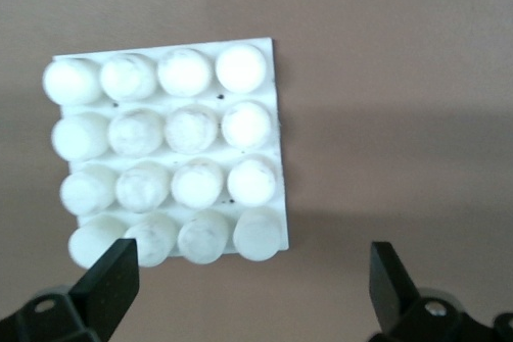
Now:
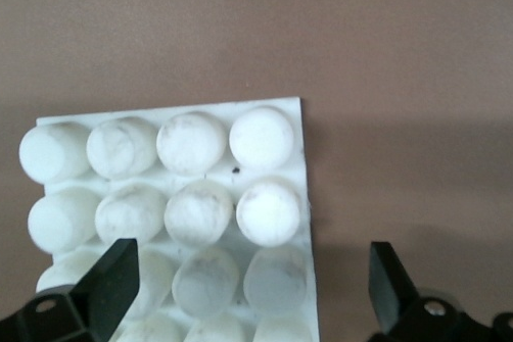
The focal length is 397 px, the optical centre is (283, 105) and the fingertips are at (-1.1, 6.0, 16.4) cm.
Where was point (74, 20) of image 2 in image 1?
out of view
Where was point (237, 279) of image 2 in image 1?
[222, 180]
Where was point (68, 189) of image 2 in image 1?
[84, 113]
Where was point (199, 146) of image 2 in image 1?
[192, 74]
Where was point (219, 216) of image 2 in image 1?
[208, 128]
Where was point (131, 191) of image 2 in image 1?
[137, 111]
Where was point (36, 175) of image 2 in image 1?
[57, 98]
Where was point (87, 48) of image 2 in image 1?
out of view
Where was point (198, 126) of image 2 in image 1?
[191, 57]
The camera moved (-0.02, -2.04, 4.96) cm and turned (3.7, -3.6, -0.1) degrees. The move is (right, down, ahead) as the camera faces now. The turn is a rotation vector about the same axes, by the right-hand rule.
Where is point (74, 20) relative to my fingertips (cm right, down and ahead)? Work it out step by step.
Match in image 1: out of view, so can't triangulate
Depth ≈ 19.2 cm
Right of the camera = (x - centre x) * depth / focal length = (74 - 283) * 19.2 / 397 = -10.1 cm
Down from the camera = (y - centre y) * depth / focal length = (20 - 105) * 19.2 / 397 = -4.1 cm
Offset = (right, down, depth) - fingertips = (-10.1, -4.1, 19.2) - (-1.1, 6.0, 16.4) = (-9.0, -10.1, 2.8) cm
If I closed now, would that point be between the fingertips? no
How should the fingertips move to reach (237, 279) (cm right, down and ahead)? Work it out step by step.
Match in image 1: (222, 180)
Lens distortion: small
Without the rotation = (222, 180) rotated by (-3.7, 3.6, 0.1) degrees = (246, 206)
Disparity in y = 206 - 279 = -73 px
Pixels from centre = 206 - 105 = 101 px
Depth = (focal length * move down - pixels from centre * move ahead) / disparity = (397 * (-2.04) - 101 * 4.96) / (-73) = (-809.88 - 500.96) / (-73) = -1310.84 / (-73) = 18.0 cm
Right of the camera = (x - centre x) * depth / focal length = (237 - 283) * 18.0 / 397 = -2.1 cm
Down from the camera = (y - centre y) * depth / focal length = (279 - 105) * 18.0 / 397 = 7.9 cm
Offset = (right, down, depth) - fingertips = (-2.1, 7.9, 18.0) - (-1.1, 6.0, 16.4) = (-1.0, 1.9, 1.6) cm
If I closed now, would that point be between the fingertips? no
